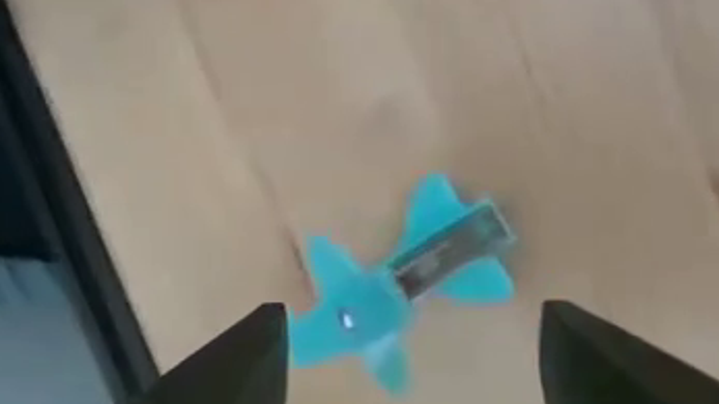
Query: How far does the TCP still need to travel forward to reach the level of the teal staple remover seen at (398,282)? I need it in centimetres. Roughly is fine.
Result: 5 centimeters
